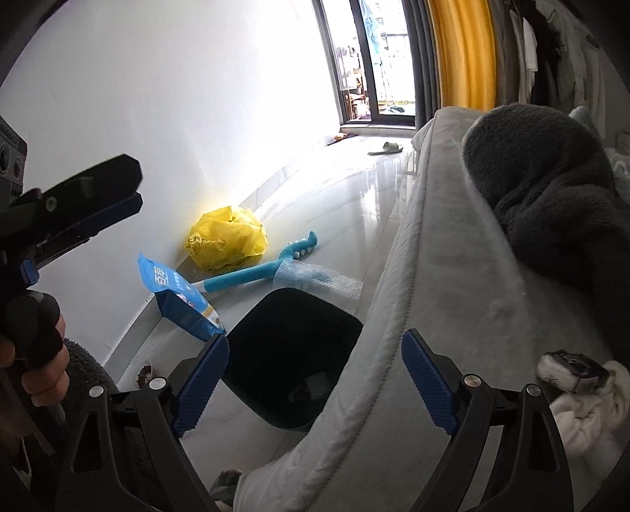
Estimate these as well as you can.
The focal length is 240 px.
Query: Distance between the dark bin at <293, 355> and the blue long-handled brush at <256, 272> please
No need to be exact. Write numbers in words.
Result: thirty-seven centimetres
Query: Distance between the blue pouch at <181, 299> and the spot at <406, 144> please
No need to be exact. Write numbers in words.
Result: one hundred seventy-six centimetres
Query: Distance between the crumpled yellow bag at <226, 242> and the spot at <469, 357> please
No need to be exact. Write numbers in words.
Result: eighty-nine centimetres
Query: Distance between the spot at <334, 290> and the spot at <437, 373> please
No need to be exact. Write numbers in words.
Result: sixty-nine centimetres
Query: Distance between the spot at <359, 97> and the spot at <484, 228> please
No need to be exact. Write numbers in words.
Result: two hundred thirty centimetres
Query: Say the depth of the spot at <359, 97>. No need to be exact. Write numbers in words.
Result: one hundred ninety centimetres
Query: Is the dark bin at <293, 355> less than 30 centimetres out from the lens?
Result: no
